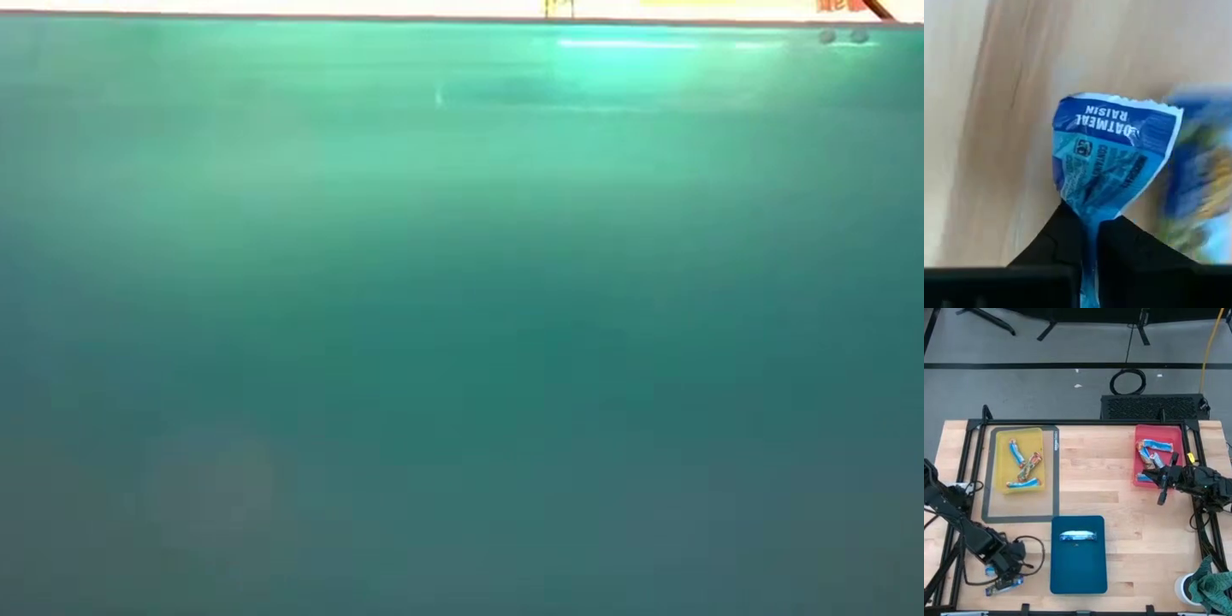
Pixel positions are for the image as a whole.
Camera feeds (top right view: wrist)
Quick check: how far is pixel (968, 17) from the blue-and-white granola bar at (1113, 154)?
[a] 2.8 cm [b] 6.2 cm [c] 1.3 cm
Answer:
b
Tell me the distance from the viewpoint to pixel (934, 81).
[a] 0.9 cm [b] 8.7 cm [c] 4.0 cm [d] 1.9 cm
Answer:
b
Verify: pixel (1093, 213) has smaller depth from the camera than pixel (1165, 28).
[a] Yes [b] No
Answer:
a
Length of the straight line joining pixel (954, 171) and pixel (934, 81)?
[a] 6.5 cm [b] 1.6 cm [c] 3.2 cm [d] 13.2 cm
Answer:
c
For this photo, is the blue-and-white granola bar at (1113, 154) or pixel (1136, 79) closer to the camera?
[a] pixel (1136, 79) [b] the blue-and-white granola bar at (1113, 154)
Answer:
b
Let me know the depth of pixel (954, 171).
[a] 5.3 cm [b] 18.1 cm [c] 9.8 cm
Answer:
c
